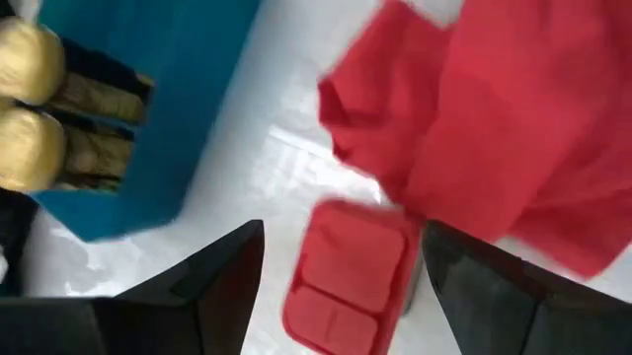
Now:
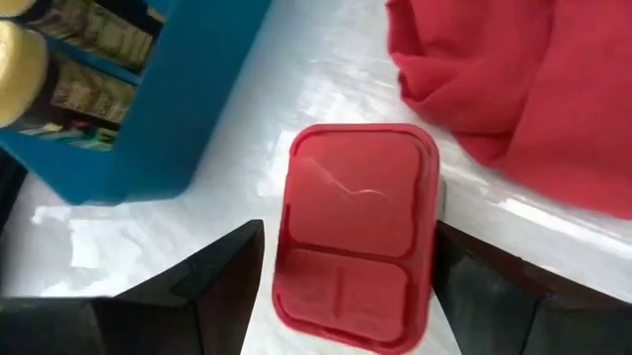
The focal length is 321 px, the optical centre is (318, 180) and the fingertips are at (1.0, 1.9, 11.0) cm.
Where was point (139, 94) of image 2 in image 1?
[136, 150]
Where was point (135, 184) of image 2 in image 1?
[134, 218]
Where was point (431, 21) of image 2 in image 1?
[352, 98]
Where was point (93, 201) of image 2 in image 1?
[103, 237]
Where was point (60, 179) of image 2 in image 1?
[76, 222]
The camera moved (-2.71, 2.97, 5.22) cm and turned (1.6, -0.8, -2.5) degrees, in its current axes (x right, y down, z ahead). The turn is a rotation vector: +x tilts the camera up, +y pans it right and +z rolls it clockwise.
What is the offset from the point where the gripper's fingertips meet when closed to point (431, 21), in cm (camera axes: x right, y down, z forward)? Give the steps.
Match in image 1: (352, 98)
Lens distortion: small
Corrected for the turn = (352, 98) rotated by (-1.6, 0.8, 2.5) degrees = (360, 109)
Shift in y = 109 - 21 = 88 px
Pixels from centre = 109 - 180 = -71 px
Depth = (focal length * move down - pixels from centre * move ahead) / shift = (321 * 2.97 - (-71) * 5.22) / 88 = (953.37 - (-370.62)) / 88 = 1323.99 / 88 = 15.0 cm
Right of the camera = (x - centre x) * depth / focal length = (431 - 318) * 15.0 / 321 = 5.3 cm
Down from the camera = (y - centre y) * depth / focal length = (21 - 180) * 15.0 / 321 = -7.4 cm
Offset = (right, down, depth) - fingertips = (5.3, -7.4, 15.0) - (1.0, 1.9, 11.0) = (4.3, -9.3, 4.0) cm
Between the fingers? no
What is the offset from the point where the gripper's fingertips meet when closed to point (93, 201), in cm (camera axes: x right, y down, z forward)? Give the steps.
Match in image 1: (103, 237)
Lens distortion: small
Corrected for the turn = (103, 237) rotated by (-1.6, 0.8, 2.5) degrees = (106, 236)
Shift in y = 236 - 201 = 35 px
Pixels from centre = 236 - 180 = 56 px
Depth = (focal length * move down - pixels from centre * move ahead) / shift = (321 * 2.97 - 56 * 5.22) / 35 = (953.37 - 292.32) / 35 = 661.05 / 35 = 18.9 cm
Right of the camera: about -13.4 cm
Down from the camera: about 1.3 cm
Offset = (right, down, depth) - fingertips = (-13.4, 1.3, 18.9) - (1.0, 1.9, 11.0) = (-14.4, -0.6, 7.9) cm
Between the fingers? no
